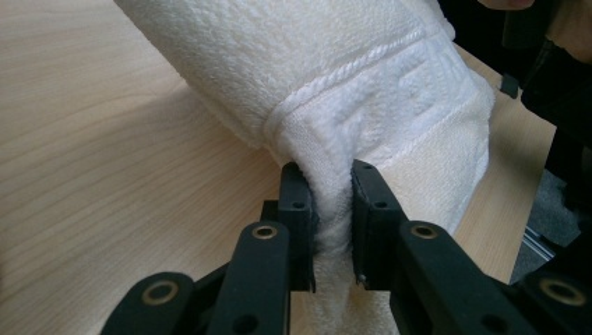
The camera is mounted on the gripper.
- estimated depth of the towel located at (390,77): 12.4 cm
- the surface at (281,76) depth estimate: 9.1 cm
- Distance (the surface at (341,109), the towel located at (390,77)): 4.0 cm
